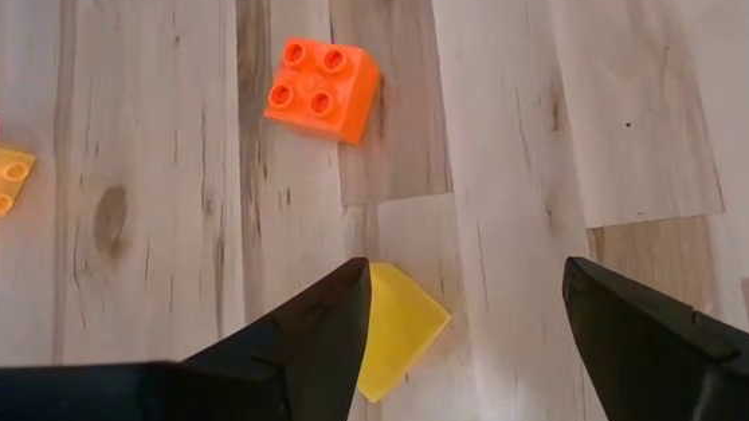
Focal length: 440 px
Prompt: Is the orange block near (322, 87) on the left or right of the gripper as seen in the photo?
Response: left

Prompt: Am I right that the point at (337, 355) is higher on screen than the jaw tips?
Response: no

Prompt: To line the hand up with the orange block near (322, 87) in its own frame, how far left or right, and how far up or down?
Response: left: 5.0 centimetres / up: 3.8 centimetres

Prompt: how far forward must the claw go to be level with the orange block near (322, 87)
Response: 6.6 centimetres

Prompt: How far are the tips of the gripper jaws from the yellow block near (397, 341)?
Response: 3.6 centimetres

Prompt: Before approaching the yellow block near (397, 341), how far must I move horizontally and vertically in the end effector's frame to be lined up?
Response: left: 2.0 centimetres / down: 2.8 centimetres

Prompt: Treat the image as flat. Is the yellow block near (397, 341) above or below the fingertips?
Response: below

